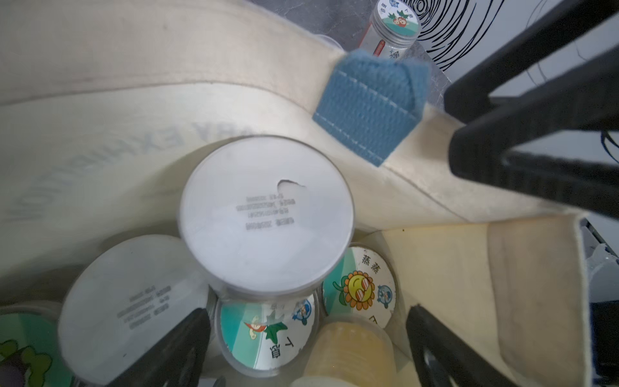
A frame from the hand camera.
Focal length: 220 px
### Should a hand pushing the white-lidded seed jar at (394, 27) toward the gripper rest on its right side, camera's view?
yes

### Suppose the white-lidded seed jar was the goal and the gripper had been traveling to the left as the camera sees it. Has it overshot or stopped short?
overshot

